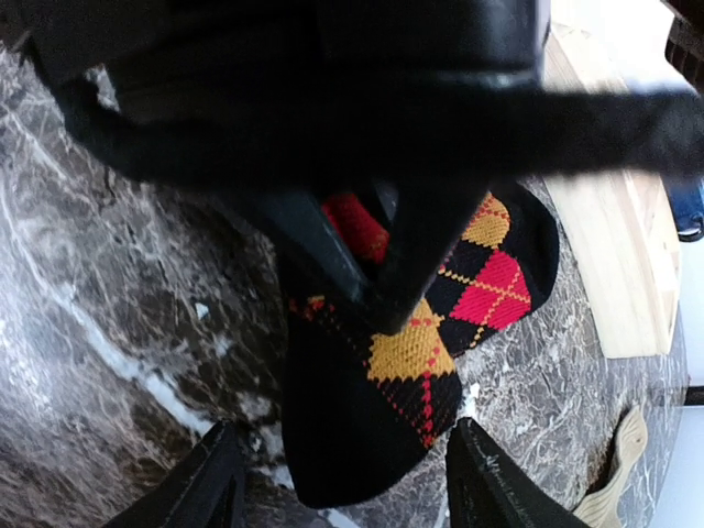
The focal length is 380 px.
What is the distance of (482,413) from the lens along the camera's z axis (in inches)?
5.88

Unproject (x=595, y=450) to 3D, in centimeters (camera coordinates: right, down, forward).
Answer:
(18.6, 13.7, 21.0)

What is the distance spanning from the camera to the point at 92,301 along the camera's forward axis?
0.084 metres

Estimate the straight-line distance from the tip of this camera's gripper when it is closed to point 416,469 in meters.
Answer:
0.050

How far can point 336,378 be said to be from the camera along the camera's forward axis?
9.1 cm

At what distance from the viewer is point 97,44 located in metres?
0.034

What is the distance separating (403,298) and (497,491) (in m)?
0.046

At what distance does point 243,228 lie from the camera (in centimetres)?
11.0

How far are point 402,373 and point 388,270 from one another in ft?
0.117

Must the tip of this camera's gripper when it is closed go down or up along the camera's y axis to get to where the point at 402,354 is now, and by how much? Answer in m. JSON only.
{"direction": "up", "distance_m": 0.028}

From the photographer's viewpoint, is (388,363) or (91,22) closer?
(91,22)

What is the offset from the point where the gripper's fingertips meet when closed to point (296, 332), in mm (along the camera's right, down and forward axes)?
(-13, -33, 6)

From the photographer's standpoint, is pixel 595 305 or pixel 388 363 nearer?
pixel 388 363

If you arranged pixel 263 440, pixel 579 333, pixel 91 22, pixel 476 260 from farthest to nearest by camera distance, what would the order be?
pixel 579 333, pixel 476 260, pixel 263 440, pixel 91 22

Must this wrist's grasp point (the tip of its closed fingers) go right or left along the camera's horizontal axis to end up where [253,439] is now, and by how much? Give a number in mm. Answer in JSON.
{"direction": "left", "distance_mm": 26}

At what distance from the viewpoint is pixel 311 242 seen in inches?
3.16

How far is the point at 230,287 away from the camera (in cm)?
10.5

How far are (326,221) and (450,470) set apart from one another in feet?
0.256

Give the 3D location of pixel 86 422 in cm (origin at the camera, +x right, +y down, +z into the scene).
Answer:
(-6.7, 4.1, 7.6)

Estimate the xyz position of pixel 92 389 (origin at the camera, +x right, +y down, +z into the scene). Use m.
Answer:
(-0.065, 0.033, 0.080)

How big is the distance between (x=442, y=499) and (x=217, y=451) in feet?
0.336

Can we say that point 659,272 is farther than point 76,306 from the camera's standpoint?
Yes

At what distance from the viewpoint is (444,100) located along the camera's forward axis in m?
0.031

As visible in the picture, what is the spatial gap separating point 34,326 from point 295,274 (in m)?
0.075

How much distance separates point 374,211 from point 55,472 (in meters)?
0.116

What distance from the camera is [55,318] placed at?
0.254 feet

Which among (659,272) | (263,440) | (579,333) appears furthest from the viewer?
(659,272)
